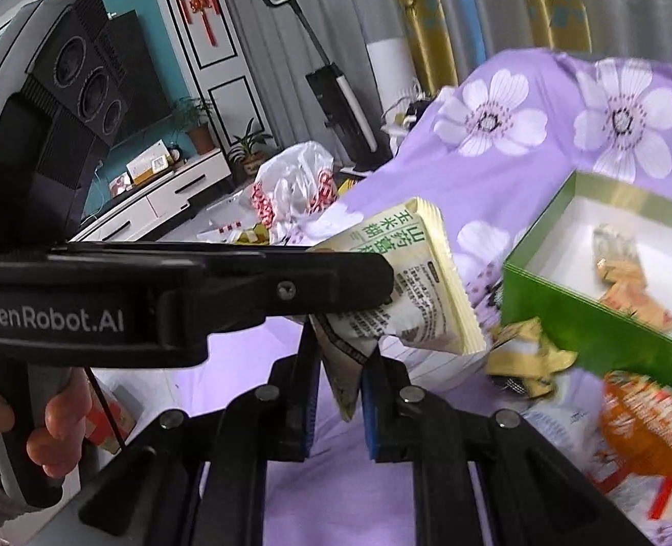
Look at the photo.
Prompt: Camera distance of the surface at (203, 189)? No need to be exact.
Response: 1916 millimeters

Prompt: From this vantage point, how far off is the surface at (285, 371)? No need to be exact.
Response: 92 millimeters

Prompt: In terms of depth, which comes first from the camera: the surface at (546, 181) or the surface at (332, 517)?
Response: the surface at (332, 517)

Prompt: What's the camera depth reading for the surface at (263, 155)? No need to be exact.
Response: 2191 millimeters

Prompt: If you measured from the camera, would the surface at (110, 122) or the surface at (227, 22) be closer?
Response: the surface at (110, 122)

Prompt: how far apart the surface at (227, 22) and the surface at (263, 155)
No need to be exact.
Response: 1136 millimeters

